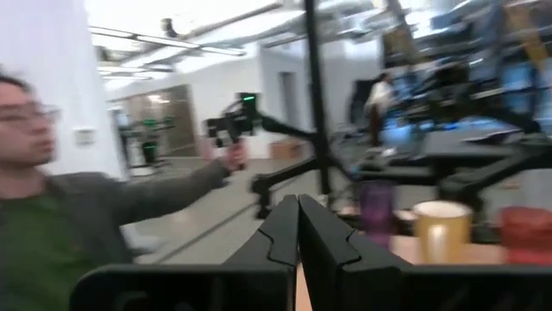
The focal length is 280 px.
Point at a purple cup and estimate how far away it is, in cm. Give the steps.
Location: (376, 191)
Edges: (361, 215), (392, 215)
Size in pixels = 392 − 361 = 31 px
Real size ≈ 6.2 cm
Distance = focal length × real size ÷ size in pixels = 280 × 6.2 ÷ 31 = 56.0 cm
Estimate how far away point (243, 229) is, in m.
3.043
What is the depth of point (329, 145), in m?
0.842
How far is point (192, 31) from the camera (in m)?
4.980
